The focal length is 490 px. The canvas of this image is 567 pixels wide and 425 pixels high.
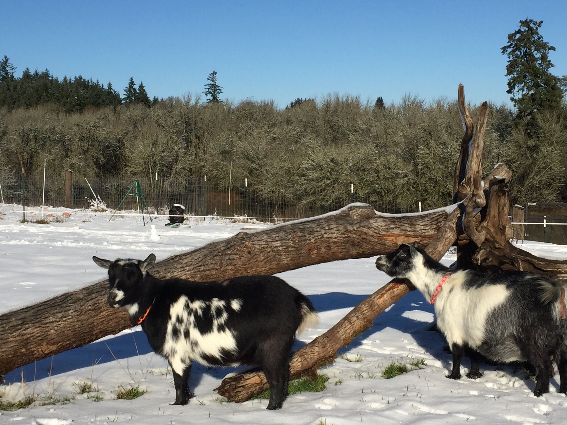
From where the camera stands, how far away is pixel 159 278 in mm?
5715

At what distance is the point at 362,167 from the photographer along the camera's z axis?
32.1 metres

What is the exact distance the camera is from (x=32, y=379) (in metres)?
5.61

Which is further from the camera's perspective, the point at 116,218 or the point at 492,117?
the point at 492,117

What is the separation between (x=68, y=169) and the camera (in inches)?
1535

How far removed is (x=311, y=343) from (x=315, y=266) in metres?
9.21

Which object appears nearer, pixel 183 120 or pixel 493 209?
pixel 493 209

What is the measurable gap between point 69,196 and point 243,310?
2925 centimetres

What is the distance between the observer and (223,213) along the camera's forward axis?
30.8 meters

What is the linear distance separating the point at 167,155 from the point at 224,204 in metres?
9.81

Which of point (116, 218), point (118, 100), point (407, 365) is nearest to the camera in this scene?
point (407, 365)

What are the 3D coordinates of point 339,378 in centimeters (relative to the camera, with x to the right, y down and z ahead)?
(63, 189, 562)

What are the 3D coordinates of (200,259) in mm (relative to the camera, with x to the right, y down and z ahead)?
(-1028, 583, 6156)

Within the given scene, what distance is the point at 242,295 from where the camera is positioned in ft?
16.2

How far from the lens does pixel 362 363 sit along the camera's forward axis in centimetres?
614

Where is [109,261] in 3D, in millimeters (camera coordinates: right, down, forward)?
(-1772, 500, 5043)

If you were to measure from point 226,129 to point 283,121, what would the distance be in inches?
235

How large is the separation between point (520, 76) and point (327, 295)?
3280cm

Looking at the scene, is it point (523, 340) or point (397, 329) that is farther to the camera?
point (397, 329)

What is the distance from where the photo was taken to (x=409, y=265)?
19.8 ft

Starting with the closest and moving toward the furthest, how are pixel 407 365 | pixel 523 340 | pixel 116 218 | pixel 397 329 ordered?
1. pixel 523 340
2. pixel 407 365
3. pixel 397 329
4. pixel 116 218

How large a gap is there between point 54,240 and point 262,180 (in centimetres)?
1999

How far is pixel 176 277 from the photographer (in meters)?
6.00
